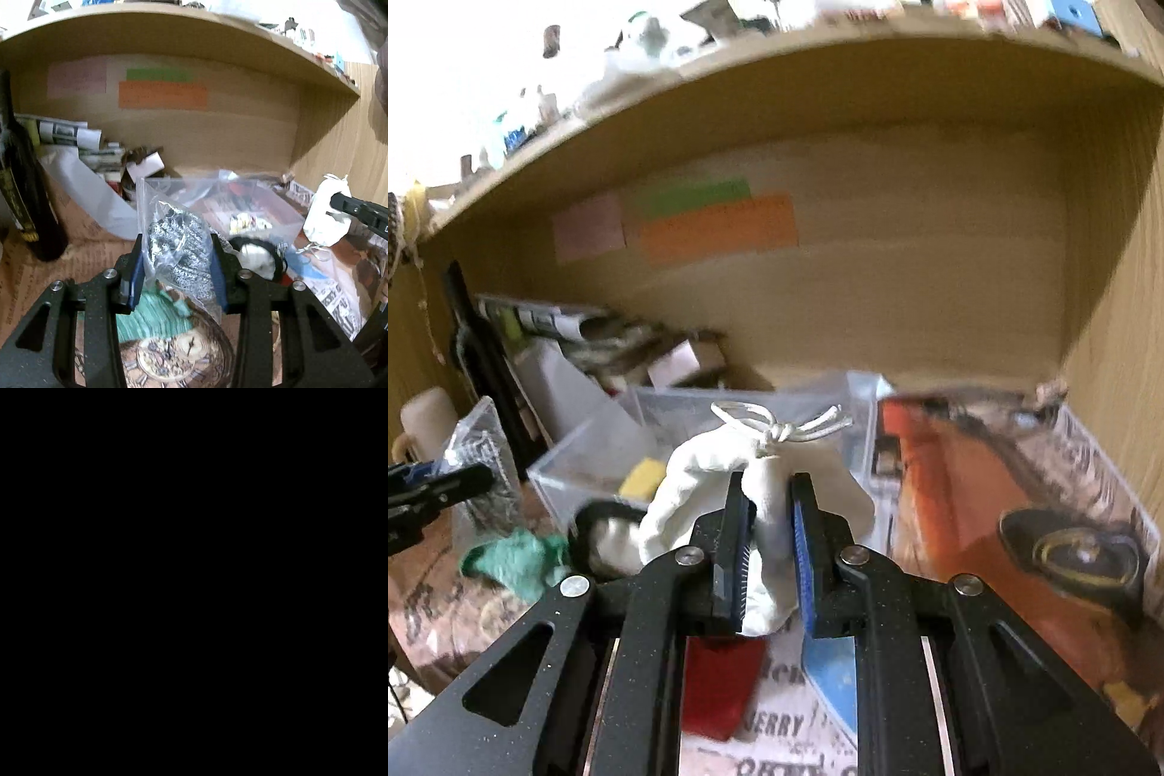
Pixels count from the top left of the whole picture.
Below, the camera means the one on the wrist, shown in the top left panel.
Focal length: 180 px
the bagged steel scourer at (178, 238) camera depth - 11.5 centimeters.
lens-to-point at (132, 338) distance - 13.0 centimeters.
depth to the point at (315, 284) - 22.1 centimeters.
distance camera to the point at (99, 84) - 30.8 centimeters.
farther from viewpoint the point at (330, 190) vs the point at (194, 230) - The point at (330, 190).
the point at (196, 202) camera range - 40.6 centimeters.
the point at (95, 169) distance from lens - 28.4 centimeters.
